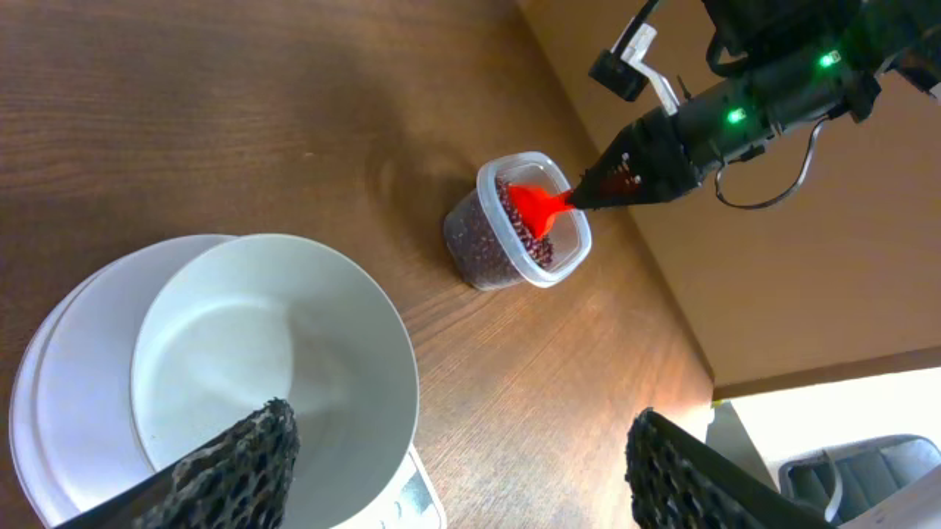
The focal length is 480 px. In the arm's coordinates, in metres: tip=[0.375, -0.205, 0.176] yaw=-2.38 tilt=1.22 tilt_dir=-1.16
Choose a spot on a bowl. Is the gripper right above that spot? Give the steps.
Bowl: pixel (272, 322)
Where the gripper would land: (167, 522)
Error right in the image: about 0.006 m
Error up in the image: about 0.084 m
Image right, in the arm's axes = (cos(yaw), sin(yaw)) = (cos(-2.38), sin(-2.38)) = (-0.724, -0.690)
Image up, in the arm's axes = (-sin(yaw), cos(yaw)) = (0.690, -0.724)
Move = error right * image right + error up * image up = 0.006 * (-0.724, -0.690) + 0.084 * (0.690, -0.724) = (0.054, -0.065) m
Goal = tip + move = (0.375, -0.205) + (0.054, -0.065) = (0.429, -0.270) m
Length of the move = sqrt(0.054^2 + (-0.065)^2) = 0.085 m
Lined up (within 0.02 m)? 0.085 >= 0.02, so no
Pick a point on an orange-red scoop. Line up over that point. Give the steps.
Orange-red scoop: pixel (537, 206)
Where the gripper would land: (167, 522)
Error right in the image: about 0.210 m
Error up in the image: about 0.283 m
Image right, in the arm's axes = (cos(yaw), sin(yaw)) = (cos(-2.38), sin(-2.38)) = (-0.724, -0.690)
Image up, in the arm's axes = (-sin(yaw), cos(yaw)) = (0.690, -0.724)
Move = error right * image right + error up * image up = 0.210 * (-0.724, -0.690) + 0.283 * (0.690, -0.724) = (0.043, -0.350) m
Goal = tip + move = (0.375, -0.205) + (0.043, -0.350) = (0.418, -0.555) m
Length of the move = sqrt(0.043^2 + (-0.350)^2) = 0.353 m
Lined up already (within 0.02 m)? 0.353 >= 0.02, so no
